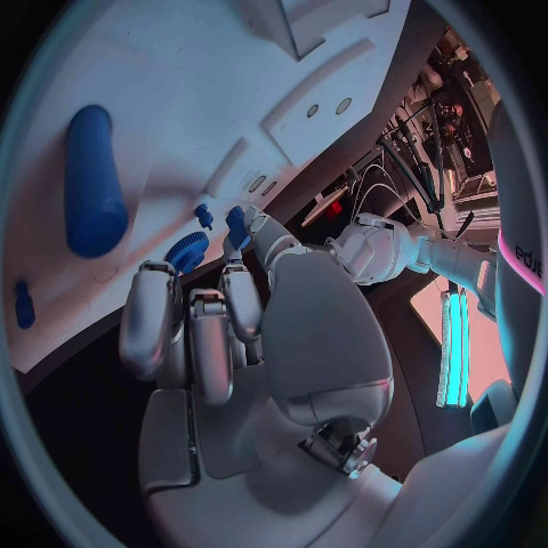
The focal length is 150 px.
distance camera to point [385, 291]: 2283 mm
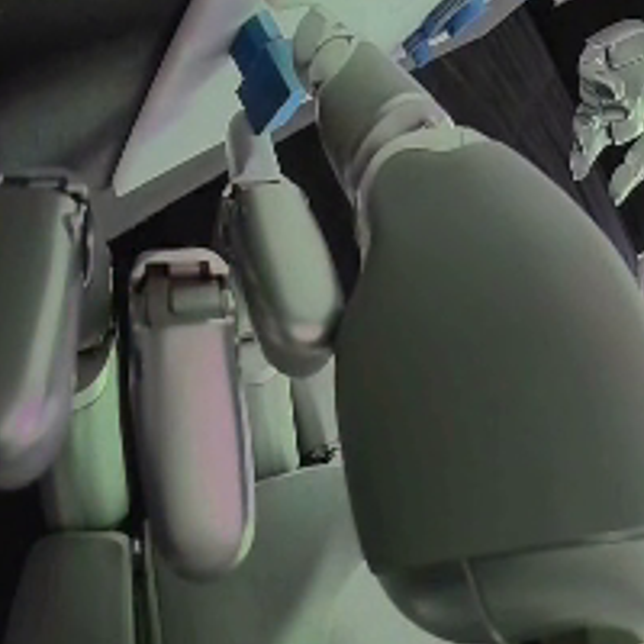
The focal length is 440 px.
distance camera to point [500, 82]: 1608 mm
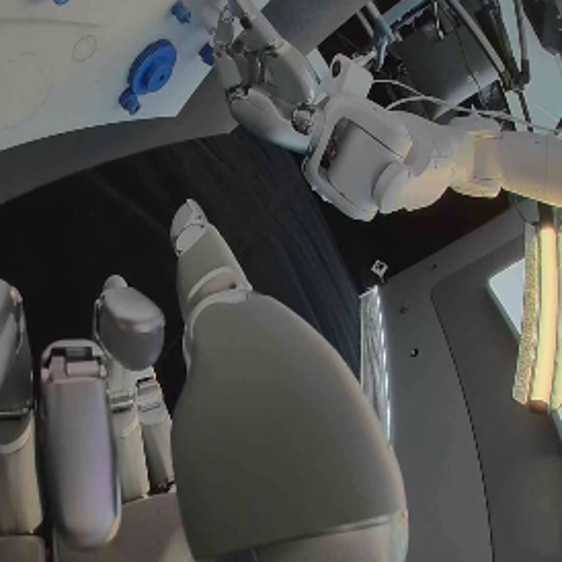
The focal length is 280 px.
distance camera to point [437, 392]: 1743 mm
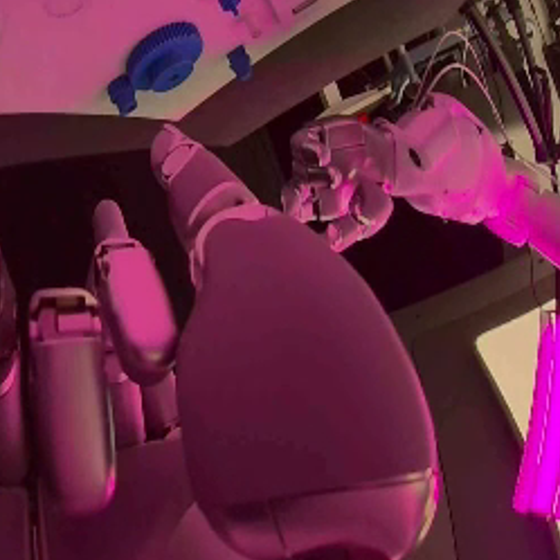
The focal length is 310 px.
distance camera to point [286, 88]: 524 mm
